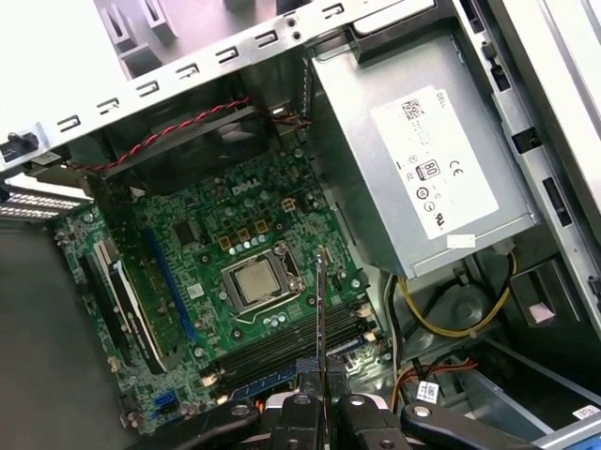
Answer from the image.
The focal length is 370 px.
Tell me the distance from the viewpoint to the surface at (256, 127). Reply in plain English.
Along the camera's viewing axis, the surface at (256, 127) is 24.3 cm out.

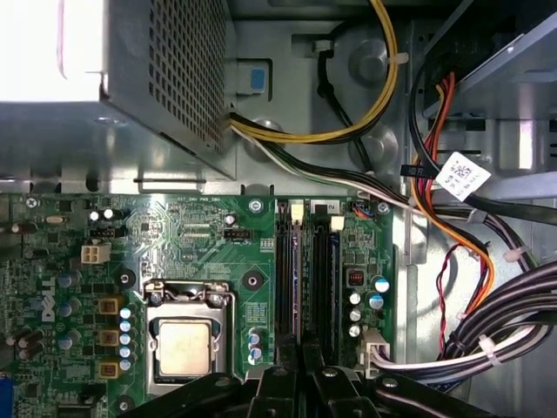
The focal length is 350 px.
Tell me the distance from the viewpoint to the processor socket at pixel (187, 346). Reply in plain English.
Along the camera's viewing axis, the processor socket at pixel (187, 346) is 19.4 cm out.

